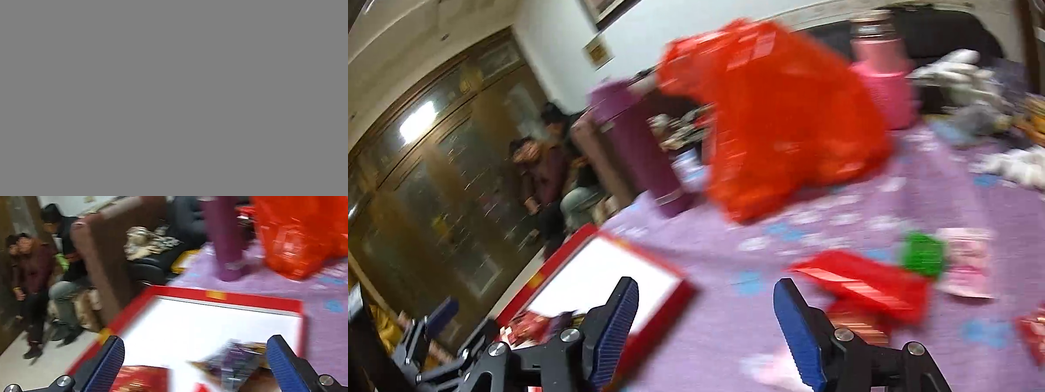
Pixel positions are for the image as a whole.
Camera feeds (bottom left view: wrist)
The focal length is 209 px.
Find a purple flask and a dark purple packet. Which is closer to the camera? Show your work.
Purple flask: pixel (222, 221), depth ~ 35.2 cm
Dark purple packet: pixel (235, 367), depth ~ 17.6 cm
Compare the depths: 17.6 < 35.2
Closer to the camera: dark purple packet
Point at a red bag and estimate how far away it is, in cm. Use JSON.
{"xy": [300, 211], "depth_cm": 32.9}
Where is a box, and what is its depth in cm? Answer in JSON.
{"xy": [292, 303], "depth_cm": 26.9}
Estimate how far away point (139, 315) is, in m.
0.342
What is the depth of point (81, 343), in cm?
154.5
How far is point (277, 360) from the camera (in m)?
0.094
